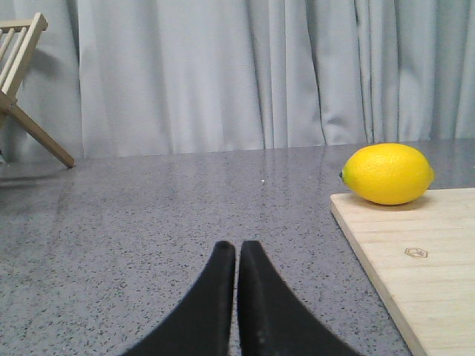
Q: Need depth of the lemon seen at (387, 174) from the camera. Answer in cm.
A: Around 36.5 centimeters.
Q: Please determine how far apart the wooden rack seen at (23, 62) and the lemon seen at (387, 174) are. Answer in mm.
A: My estimate is 562 millimeters.
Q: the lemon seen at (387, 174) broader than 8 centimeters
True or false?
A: false
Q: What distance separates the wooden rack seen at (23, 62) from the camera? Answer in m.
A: 0.585 meters or so.
